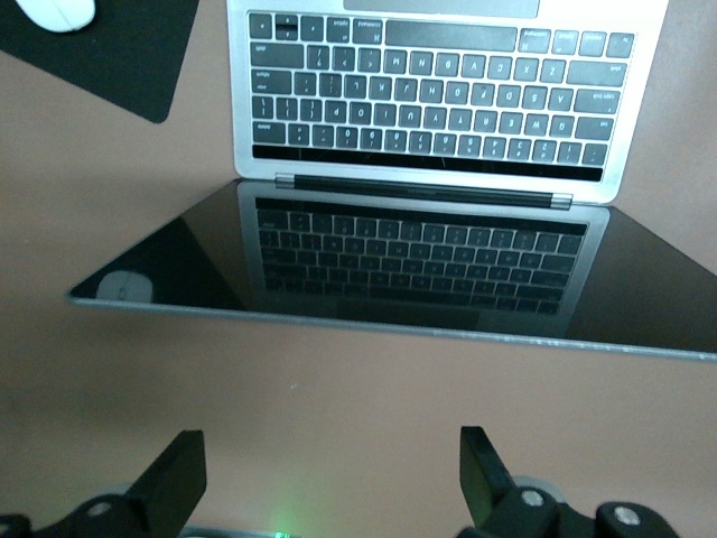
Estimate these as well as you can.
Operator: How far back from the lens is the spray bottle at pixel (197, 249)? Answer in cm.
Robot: I can't tell, because I don't see any spray bottle.
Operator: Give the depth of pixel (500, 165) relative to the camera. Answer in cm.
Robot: 33.4 cm
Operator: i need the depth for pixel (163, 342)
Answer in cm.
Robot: 42.1 cm
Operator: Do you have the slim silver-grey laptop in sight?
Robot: Yes
